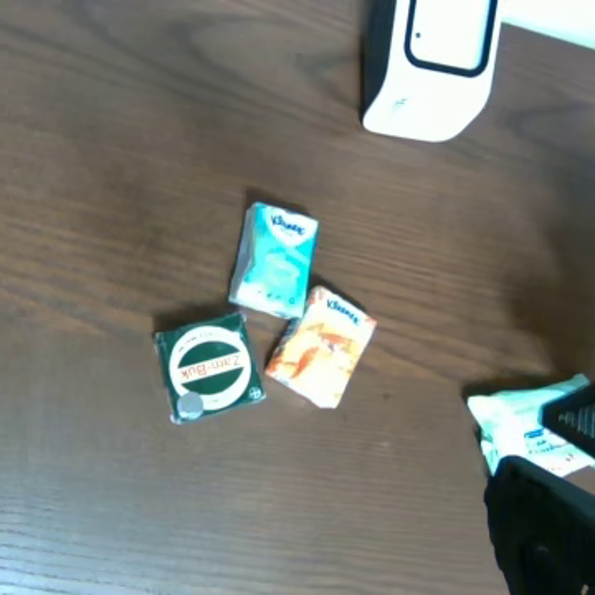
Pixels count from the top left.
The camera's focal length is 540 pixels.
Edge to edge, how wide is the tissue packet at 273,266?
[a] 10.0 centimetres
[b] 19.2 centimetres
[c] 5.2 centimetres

[c]

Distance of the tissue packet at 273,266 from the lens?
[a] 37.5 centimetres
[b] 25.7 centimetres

[a]

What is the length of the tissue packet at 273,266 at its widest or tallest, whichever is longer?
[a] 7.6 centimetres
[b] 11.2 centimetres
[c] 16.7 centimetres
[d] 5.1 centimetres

[a]

